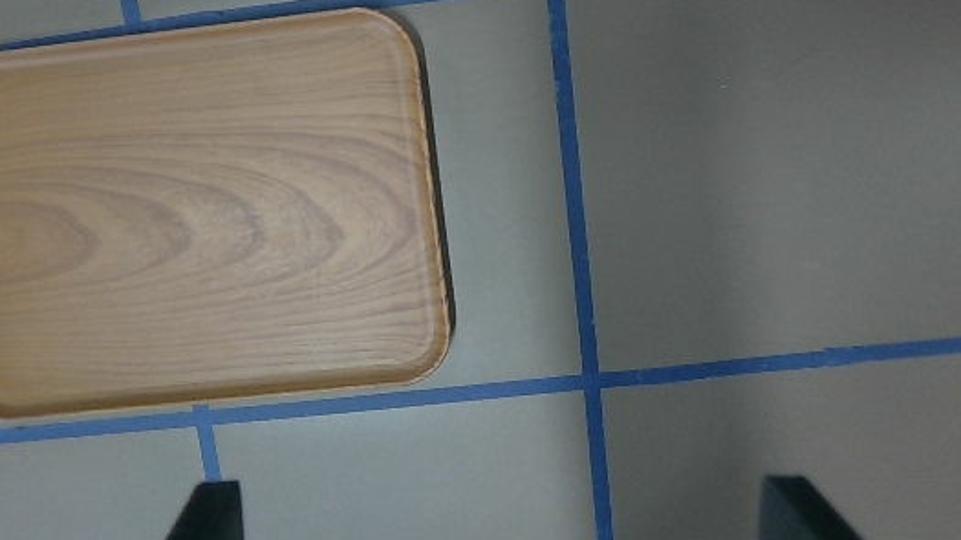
Depth of the tray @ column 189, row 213 from the viewer (cm)? A rough figure will do.
Answer: 51 centimeters
Left/right offset of the tray with respect to the end effector (cm)? A rough figure will do.
Answer: left: 16 centimeters
